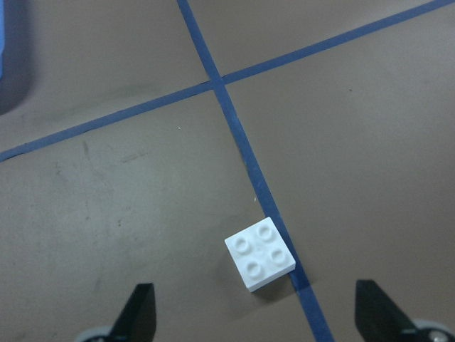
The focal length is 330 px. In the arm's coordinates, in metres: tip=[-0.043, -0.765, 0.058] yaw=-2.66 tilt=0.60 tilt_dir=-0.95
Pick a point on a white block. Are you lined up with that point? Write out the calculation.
White block: at (263, 258)
Going straight down, the gripper lands at: (257, 304)
Gap right in the picture ≈ 0.006 m
Gap up in the picture ≈ 0.023 m
Picture right, in the arm's axes = (cos(yaw), sin(yaw)) = (cos(-2.66), sin(-2.66)) = (-0.886, -0.463)
Picture up, in the arm's axes = (-sin(yaw), cos(yaw)) = (0.463, -0.886)
Move = gap right · picture right + gap up · picture up = 0.006 · (-0.886, -0.463) + 0.023 · (0.463, -0.886) = (0.005, -0.023) m
New position = tip + move = (-0.043, -0.765) + (0.005, -0.023) = (-0.038, -0.788) m
Distance to move = √(0.005² + (-0.023)²) = 0.024 m
Lined up (within 0.02 m)? 0.024 ≥ 0.02, so no
